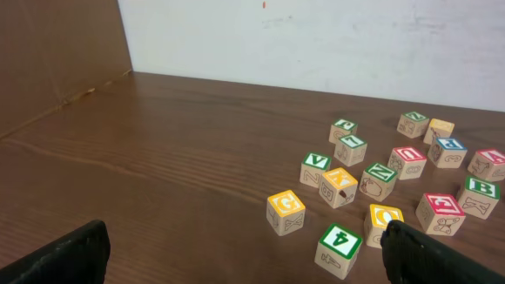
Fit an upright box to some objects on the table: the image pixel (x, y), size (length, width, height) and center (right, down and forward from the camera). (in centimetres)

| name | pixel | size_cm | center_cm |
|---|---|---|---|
| wooden alphabet block | [338, 249] | [3.1, 3.1, 3.0] | [7.9, 10.3, 26.3] |
| wooden alphabet block | [285, 212] | [3.2, 3.1, 3.1] | [3.4, 7.7, 30.2] |
| wooden alphabet block | [338, 187] | [3.2, 3.0, 3.1] | [9.9, 5.5, 33.4] |

